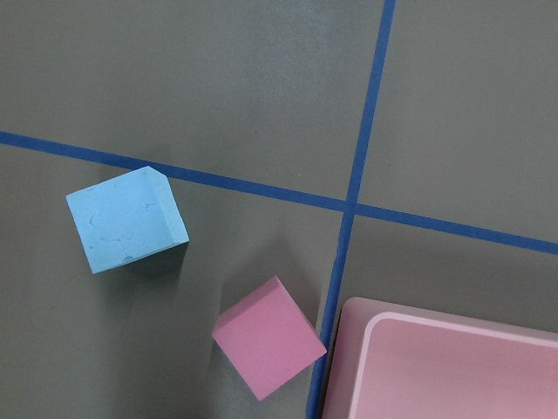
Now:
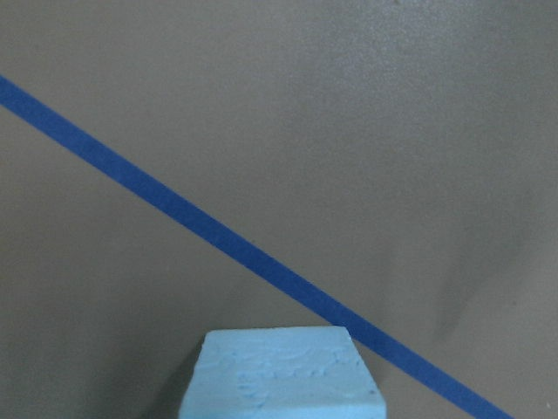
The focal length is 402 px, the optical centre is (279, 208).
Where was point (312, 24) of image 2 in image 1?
[102, 47]
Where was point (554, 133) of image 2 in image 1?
[233, 47]
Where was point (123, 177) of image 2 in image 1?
[44, 148]
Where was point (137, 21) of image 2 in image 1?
[25, 77]
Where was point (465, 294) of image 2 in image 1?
[229, 137]
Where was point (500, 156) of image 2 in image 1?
[214, 67]
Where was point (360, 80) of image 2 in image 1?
[134, 61]
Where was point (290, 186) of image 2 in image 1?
[123, 120]
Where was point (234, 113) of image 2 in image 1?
[84, 98]
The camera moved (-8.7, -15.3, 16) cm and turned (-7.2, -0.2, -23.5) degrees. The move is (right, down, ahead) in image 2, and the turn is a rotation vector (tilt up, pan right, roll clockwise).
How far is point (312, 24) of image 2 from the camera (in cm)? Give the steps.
In image 1: (102, 47)
Lens distortion: small
Without the rotation = (102, 47) rotated by (7.2, 0.2, 23.5) degrees = (186, -76)
Shift in x = 186 - 312 = -126 px
Pixels from centre = 186 - 279 = -93 px
Depth = (focal length * move right - pixels from centre * move ahead) / shift = (402 * (-8.7) - (-93) * 16) / (-126) = (-3497.4 - (-1488)) / (-126) = -2009.4 / (-126) = 15.9 cm
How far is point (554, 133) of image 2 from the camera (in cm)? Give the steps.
In image 1: (233, 47)
Lens distortion: small
Without the rotation = (233, 47) rotated by (7.2, 0.2, 23.5) degrees = (314, -19)
Shift in x = 314 - 554 = -240 px
Pixels from centre = 314 - 279 = 35 px
Depth = (focal length * move right - pixels from centre * move ahead) / shift = (402 * (-8.7) - 35 * 16) / (-240) = (-3497.4 - 560) / (-240) = -4057.4 / (-240) = 16.9 cm
